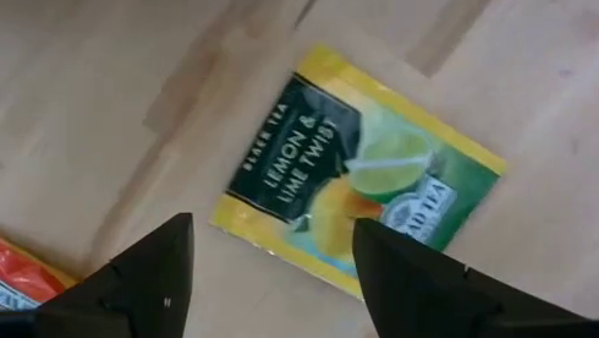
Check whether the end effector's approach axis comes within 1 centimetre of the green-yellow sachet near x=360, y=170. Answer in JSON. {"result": false}
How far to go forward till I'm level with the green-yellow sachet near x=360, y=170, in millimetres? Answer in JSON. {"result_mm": 25}
